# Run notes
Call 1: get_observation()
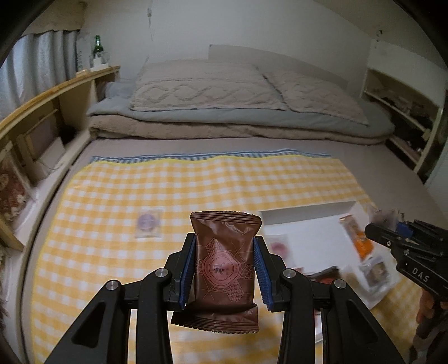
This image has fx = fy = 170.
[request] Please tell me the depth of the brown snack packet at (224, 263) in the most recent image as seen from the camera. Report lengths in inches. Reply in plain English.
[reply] The brown snack packet at (224, 263) in the most recent image appears at a camera distance of 3.9 inches.
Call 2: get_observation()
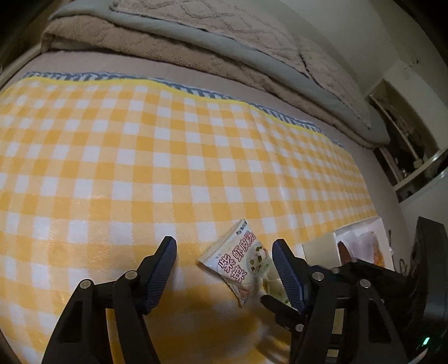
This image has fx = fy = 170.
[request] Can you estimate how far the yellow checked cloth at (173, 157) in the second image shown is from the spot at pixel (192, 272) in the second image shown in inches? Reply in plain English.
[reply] The 3D distance between the spot at pixel (192, 272) in the second image shown and the yellow checked cloth at (173, 157) in the second image shown comes to 4.2 inches.
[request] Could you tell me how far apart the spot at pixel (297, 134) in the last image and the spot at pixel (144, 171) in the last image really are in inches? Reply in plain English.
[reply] Straight-line distance, the spot at pixel (297, 134) in the last image to the spot at pixel (144, 171) in the last image: 11.4 inches.
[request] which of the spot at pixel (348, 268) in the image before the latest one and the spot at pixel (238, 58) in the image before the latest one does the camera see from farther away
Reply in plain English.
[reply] When the spot at pixel (348, 268) in the image before the latest one and the spot at pixel (238, 58) in the image before the latest one are compared by camera distance, the farther is the spot at pixel (238, 58) in the image before the latest one.
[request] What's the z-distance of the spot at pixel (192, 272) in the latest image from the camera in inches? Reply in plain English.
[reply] The image puts the spot at pixel (192, 272) in the latest image at a depth of 5.0 inches.
